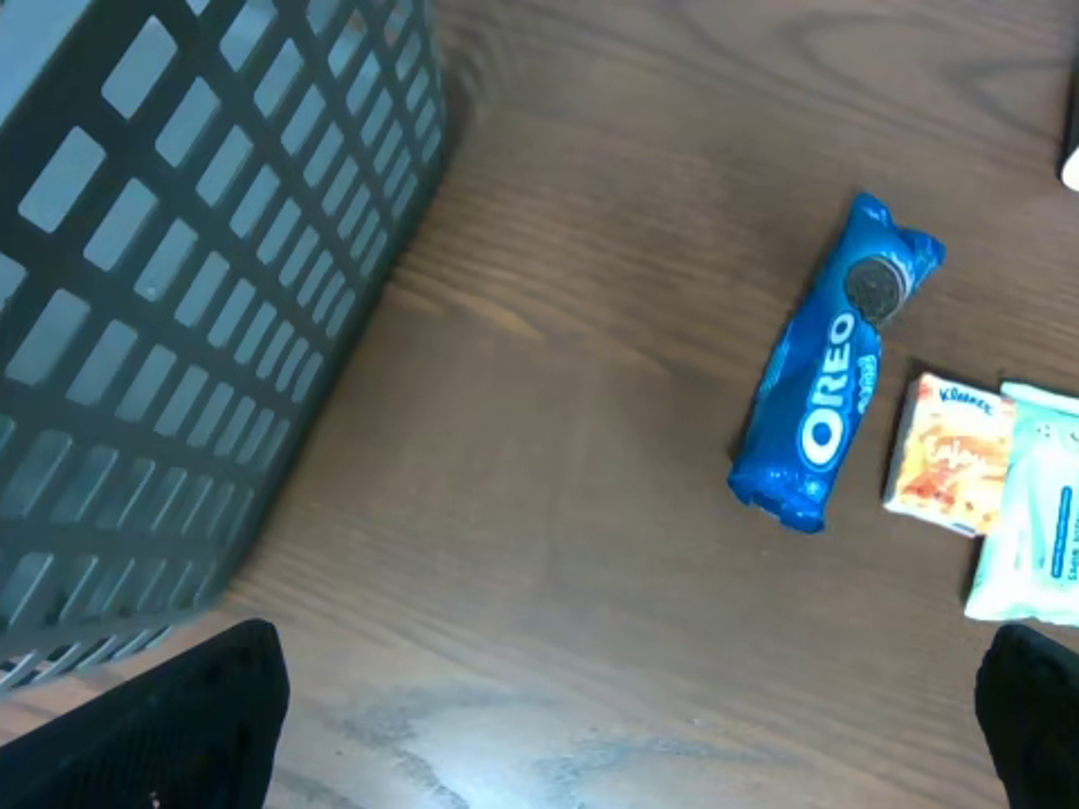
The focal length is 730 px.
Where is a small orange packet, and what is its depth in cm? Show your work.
Pixel: (954, 434)
Endpoints: (937, 523), (968, 388)
Size in the image = √((968 - 937)² + (523 - 388)²) = 139 px
Actual size ≈ 7.1 cm
Depth = focal length · actual size / size in the image = 730 · 7.1 / 139 = 37.3 cm
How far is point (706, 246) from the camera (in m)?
0.434
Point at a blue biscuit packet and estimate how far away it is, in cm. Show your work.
Pixel: (814, 389)
Endpoints: (781, 339), (876, 382)
Size in the image = √((876 - 781)² + (382 - 339)²) = 104 px
Actual size ≈ 5.6 cm
Depth = focal length · actual size / size in the image = 730 · 5.6 / 104 = 39.3 cm
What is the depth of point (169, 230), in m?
0.222
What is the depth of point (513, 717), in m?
0.366
